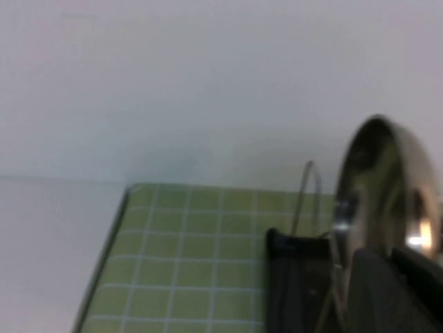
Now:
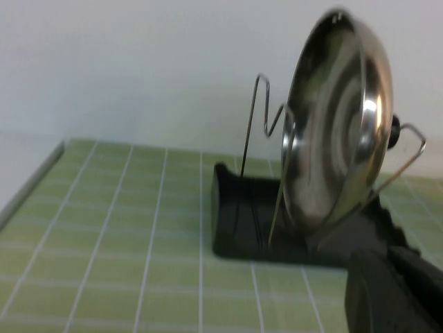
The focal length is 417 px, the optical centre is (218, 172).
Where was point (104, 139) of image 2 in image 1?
[165, 183]
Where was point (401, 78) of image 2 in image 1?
out of view
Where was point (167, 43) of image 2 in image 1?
[217, 107]
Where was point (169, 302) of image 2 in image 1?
out of view
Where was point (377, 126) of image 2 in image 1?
hidden
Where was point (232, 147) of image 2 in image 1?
[285, 187]
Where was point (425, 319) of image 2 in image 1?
on the gripper
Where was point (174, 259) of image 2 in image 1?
out of view
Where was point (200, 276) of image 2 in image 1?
out of view
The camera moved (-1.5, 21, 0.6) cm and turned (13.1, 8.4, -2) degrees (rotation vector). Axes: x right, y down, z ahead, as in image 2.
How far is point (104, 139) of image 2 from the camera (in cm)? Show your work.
Match in image 1: (165, 183)
Lens distortion: small
With the camera's turn undone = (165, 183) rotated by (-13.1, -8.4, 2) degrees = (96, 280)
Parallax in y = 280 − 139 = 141 px
Pixels from centre = 280 − 172 = 108 px
Depth = (focal length × move down − pixels from centre × move ahead) / parallax = (417 × 21 − 108 × 0.6) / 141 = (8757 − 64.8) / 141 = 8692.2 / 141 = 61.6 cm
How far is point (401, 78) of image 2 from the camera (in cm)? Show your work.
Match in image 1: out of view, so can't triangulate
Depth by eye ≈ 57.4 cm
